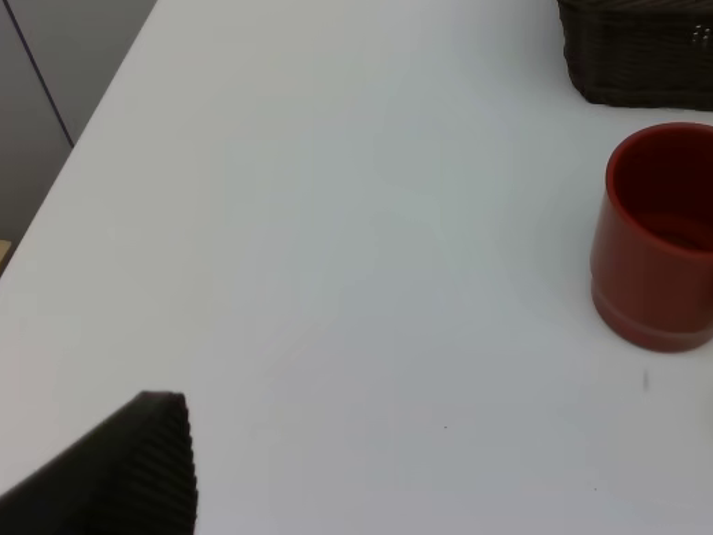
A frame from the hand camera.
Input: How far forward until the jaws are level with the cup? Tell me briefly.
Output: 289 millimeters from the fingertips.
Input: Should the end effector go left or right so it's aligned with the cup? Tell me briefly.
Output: My answer: right.
